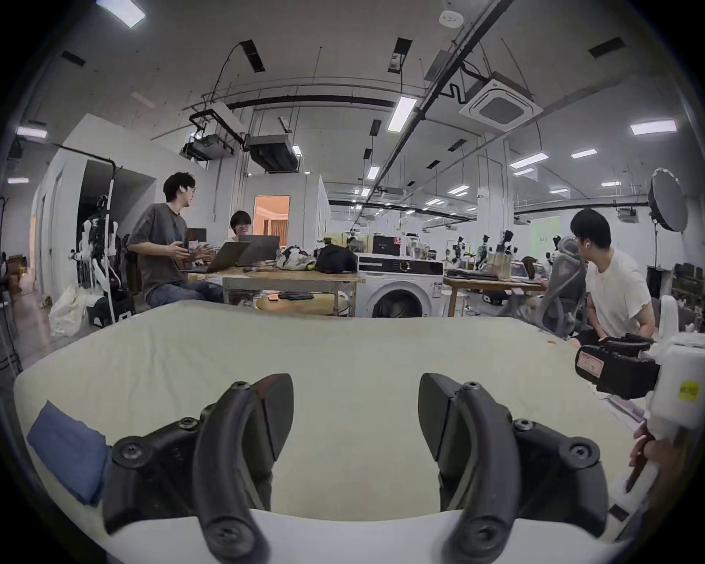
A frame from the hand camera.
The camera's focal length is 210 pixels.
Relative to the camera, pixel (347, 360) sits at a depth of 0.57 meters.
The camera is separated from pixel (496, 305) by 3.52 meters.
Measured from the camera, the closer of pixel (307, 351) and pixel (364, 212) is pixel (307, 351).
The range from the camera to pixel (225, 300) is 1.24 meters.
